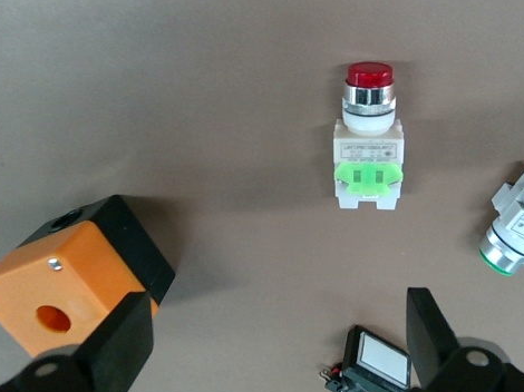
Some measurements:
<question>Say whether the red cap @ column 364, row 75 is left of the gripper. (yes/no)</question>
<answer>no</answer>
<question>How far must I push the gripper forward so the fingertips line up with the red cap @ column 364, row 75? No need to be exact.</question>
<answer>0.06 m</answer>
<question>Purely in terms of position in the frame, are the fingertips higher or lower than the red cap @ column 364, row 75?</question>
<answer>lower</answer>
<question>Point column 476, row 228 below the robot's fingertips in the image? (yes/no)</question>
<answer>no</answer>
